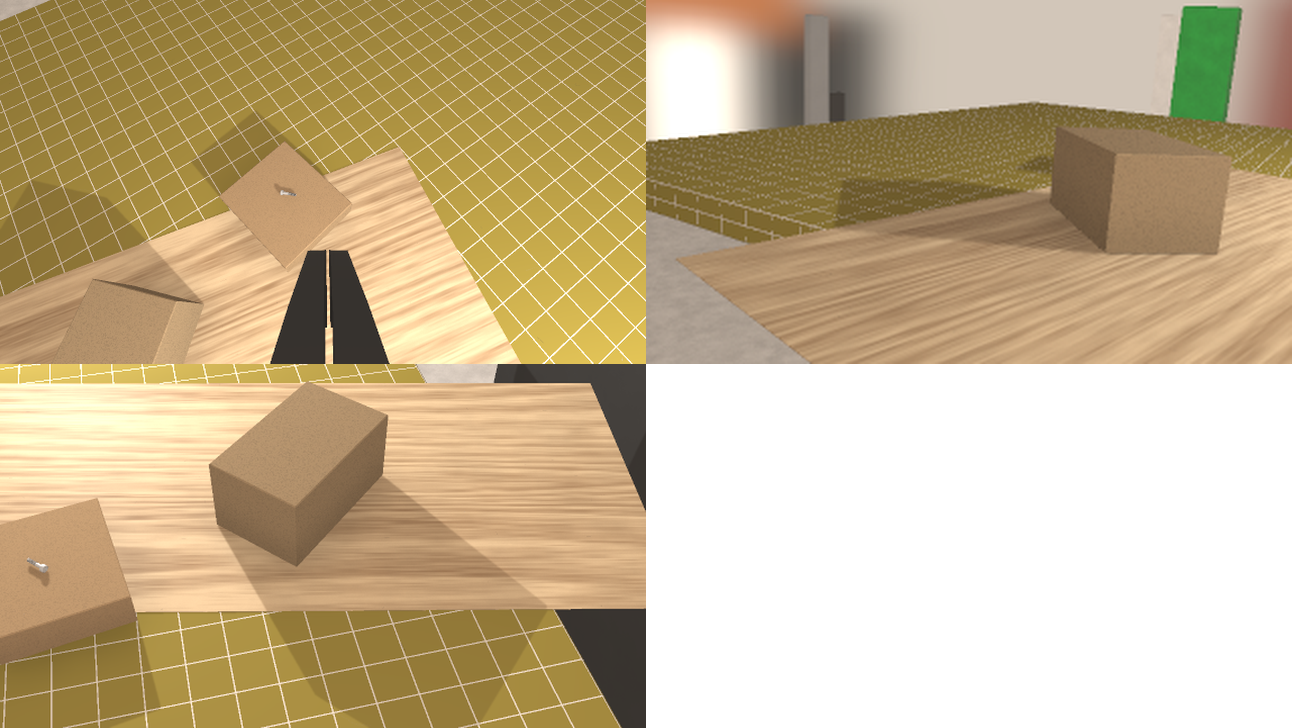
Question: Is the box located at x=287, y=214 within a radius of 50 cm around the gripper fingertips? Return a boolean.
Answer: True

